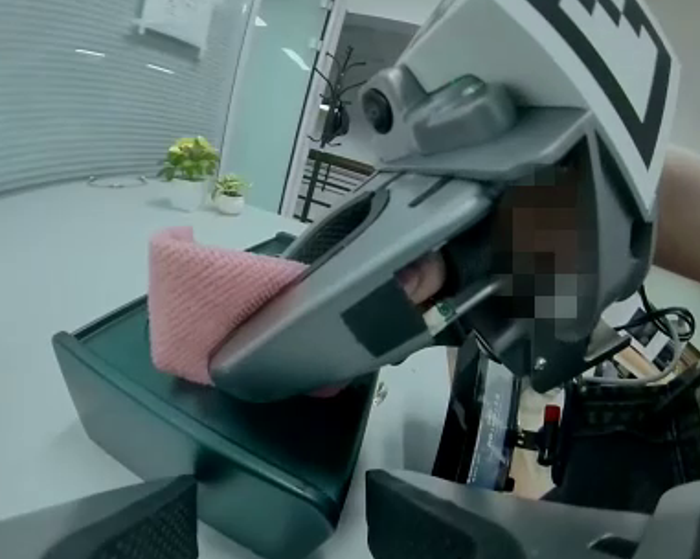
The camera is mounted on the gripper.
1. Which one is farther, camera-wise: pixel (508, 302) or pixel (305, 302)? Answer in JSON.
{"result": "pixel (508, 302)"}
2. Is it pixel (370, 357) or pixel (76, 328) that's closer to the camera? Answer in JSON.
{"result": "pixel (370, 357)"}
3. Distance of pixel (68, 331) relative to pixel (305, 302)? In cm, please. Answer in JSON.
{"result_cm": 22.0}
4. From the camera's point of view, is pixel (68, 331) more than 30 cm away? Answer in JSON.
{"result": false}
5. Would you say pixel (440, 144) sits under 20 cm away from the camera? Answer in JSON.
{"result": true}
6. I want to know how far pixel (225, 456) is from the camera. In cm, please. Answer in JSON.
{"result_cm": 6.4}
